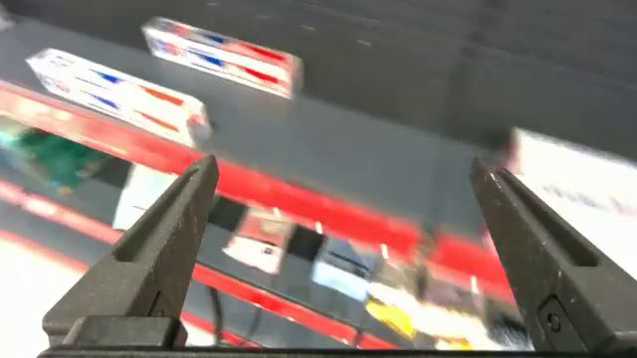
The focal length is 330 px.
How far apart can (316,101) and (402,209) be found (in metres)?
0.190

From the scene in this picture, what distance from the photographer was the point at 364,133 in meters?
0.407

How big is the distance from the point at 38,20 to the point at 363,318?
2.550 ft

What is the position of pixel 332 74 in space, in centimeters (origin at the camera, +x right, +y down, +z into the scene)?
(2.0, -15.1, 48.5)

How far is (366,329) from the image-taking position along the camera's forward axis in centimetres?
66.3

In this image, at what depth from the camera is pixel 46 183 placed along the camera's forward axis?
808 millimetres

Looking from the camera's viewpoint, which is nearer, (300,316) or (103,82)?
(103,82)

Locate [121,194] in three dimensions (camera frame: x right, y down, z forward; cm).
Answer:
(-48.7, 4.2, 81.5)

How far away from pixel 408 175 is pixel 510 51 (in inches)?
10.30

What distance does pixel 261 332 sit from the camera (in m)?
0.999

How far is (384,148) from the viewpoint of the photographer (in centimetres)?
39.2

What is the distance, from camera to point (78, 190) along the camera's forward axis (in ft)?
2.652

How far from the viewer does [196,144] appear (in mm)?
362

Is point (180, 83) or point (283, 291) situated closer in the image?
point (180, 83)

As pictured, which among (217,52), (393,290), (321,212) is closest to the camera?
(321,212)

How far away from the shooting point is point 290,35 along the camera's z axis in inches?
21.72

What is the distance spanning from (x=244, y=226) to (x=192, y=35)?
1.401 ft

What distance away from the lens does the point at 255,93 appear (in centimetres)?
43.8

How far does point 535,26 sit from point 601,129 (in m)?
0.166

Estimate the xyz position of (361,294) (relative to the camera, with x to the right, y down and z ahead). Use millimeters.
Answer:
(88, 242, 683)

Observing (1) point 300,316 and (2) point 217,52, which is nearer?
(2) point 217,52

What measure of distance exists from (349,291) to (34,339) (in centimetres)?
109.6

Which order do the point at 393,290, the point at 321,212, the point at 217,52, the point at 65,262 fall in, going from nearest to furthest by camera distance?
1. the point at 321,212
2. the point at 217,52
3. the point at 393,290
4. the point at 65,262
